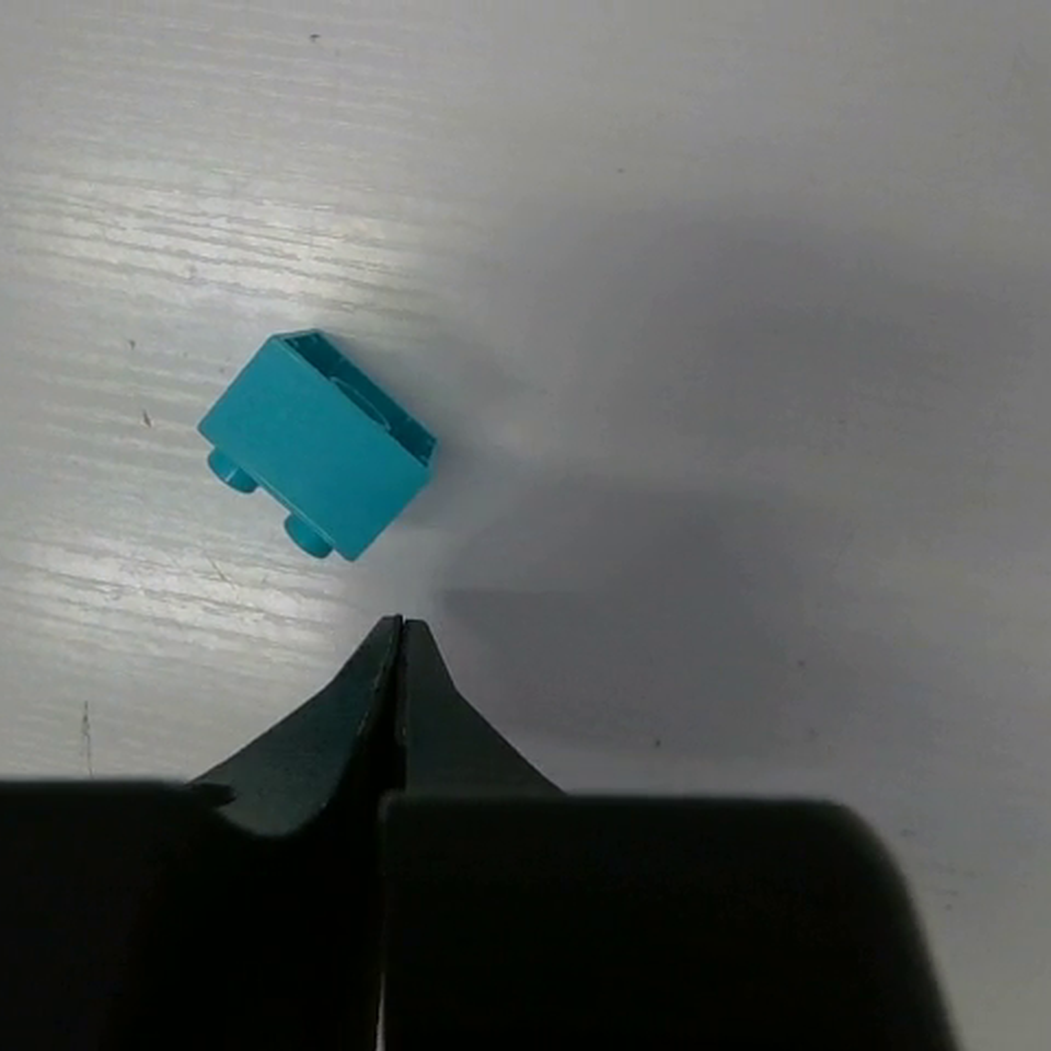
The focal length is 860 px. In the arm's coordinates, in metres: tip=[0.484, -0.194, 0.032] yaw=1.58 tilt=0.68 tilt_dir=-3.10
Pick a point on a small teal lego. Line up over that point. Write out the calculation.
Small teal lego: at (303, 428)
Spot straight below the gripper: (406, 609)
Error right in the picture ≈ -0.014 m
Error up in the picture ≈ 0.036 m
Picture right, in the arm's axes = (cos(yaw), sin(yaw)) = (cos(1.58), sin(1.58)) = (-0.009, 1.000)
Picture up, in the arm's axes = (-sin(yaw), cos(yaw)) = (-1.000, -0.009)
Move = error right × picture right + error up × picture up = -0.014 × (-0.009, 1.000) + 0.036 × (-1.000, -0.009) = (-0.036, -0.014) m
Goal = tip + move = (0.484, -0.194) + (-0.036, -0.014) = (0.448, -0.208) m
Length of the move = √((-0.036)² + (-0.014)²) = 0.039 m
Lined up to begin with (within 0.02 m)? 0.039 ≥ 0.02, so no
